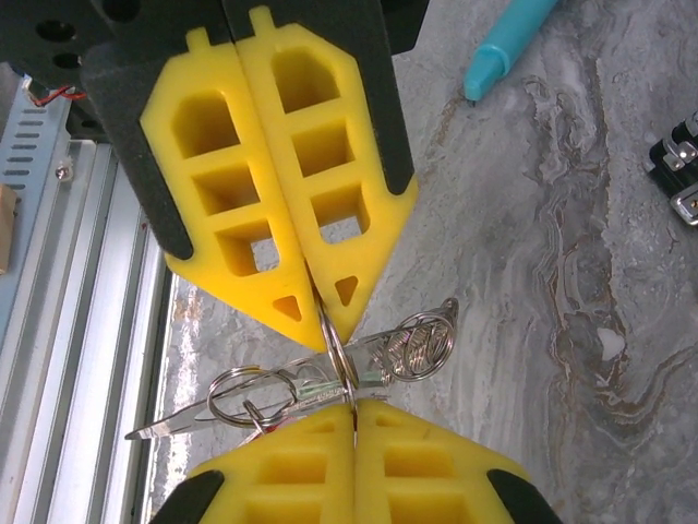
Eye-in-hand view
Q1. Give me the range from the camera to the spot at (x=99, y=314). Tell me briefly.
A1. The camera sees the spot at (x=99, y=314) at a depth of 10.8 inches.

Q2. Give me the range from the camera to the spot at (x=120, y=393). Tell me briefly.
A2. The camera sees the spot at (x=120, y=393) at a depth of 10.2 inches.

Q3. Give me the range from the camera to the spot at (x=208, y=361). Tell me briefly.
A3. The camera sees the spot at (x=208, y=361) at a depth of 10.5 inches.

